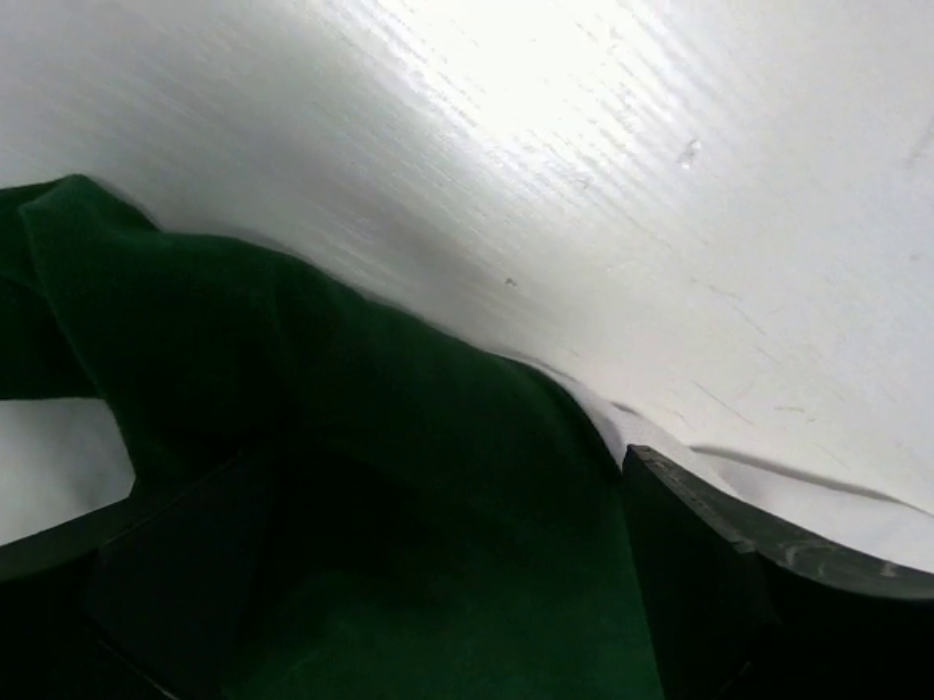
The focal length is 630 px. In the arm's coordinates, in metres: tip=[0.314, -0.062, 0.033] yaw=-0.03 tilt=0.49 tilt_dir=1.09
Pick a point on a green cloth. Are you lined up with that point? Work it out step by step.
Green cloth: at (444, 611)
Going straight down, the gripper lands at: (444, 458)
Gap right in the picture ≈ -0.002 m
Gap up in the picture ≈ -0.046 m
Picture right, in the arm's axes = (cos(yaw), sin(yaw)) = (cos(-0.03), sin(-0.03)) = (1.000, -0.030)
Picture up, in the arm's axes = (-sin(yaw), cos(yaw)) = (0.030, 1.000)
Move = gap right × picture right + gap up × picture up = -0.002 × (1.000, -0.030) + (-0.046) × (0.030, 1.000) = (-0.003, -0.046) m
New position = tip + move = (0.314, -0.062) + (-0.003, -0.046) = (0.311, -0.108) m
Length of the move = √((-0.003)² + (-0.046)²) = 0.046 m
Lined up (within 0.02 m)? 0.046 ≥ 0.02, so no
